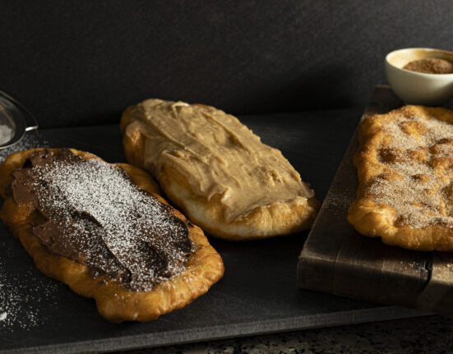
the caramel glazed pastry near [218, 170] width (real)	88 millimeters.
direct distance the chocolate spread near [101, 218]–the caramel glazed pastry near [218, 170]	108 millimeters.
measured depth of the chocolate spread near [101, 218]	675 millimeters.
